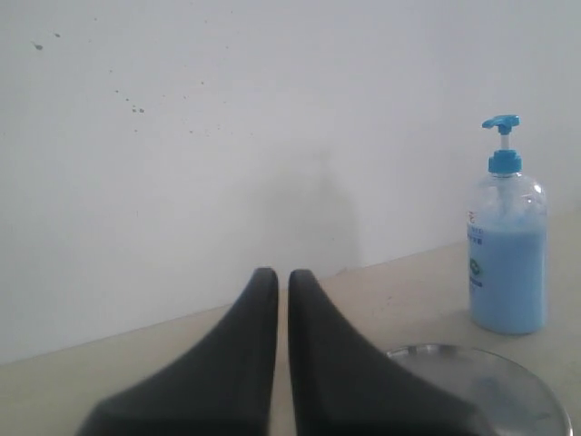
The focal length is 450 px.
Q: Is the blue bottle near (508, 250) at less than 25 cm from the camera?
A: nope
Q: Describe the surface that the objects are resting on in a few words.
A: a plain, light tan surface
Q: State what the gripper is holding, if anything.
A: nothing
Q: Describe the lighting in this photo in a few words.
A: dim, soft and fairly even
